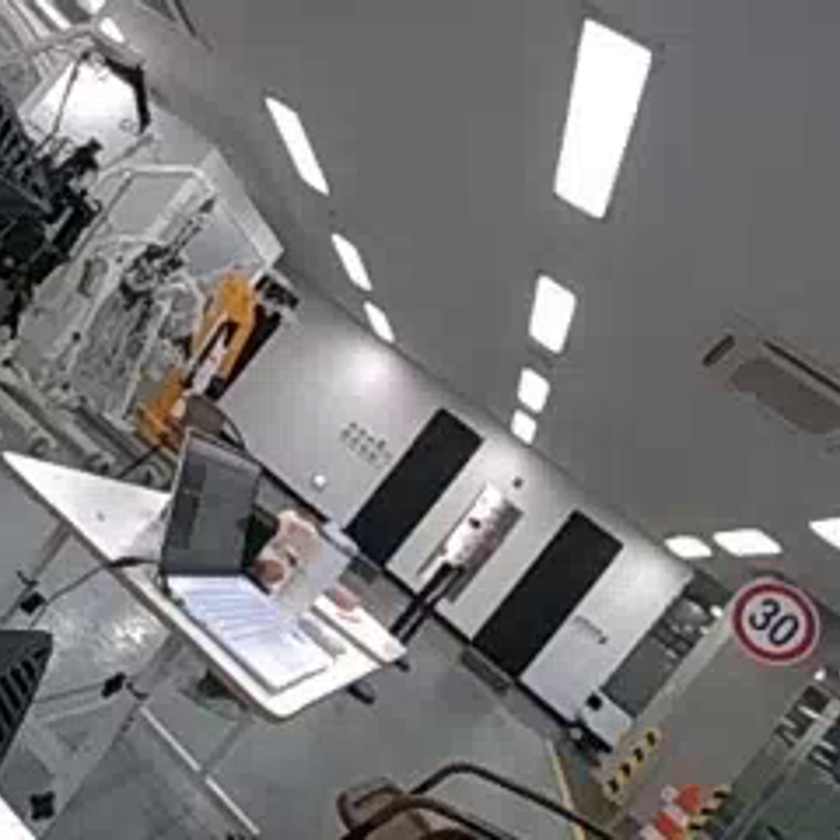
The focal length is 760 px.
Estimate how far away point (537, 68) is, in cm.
308.6
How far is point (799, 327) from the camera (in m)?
3.40
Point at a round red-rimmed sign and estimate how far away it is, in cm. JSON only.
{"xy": [775, 617], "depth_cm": 422.6}
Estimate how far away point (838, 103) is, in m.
2.25
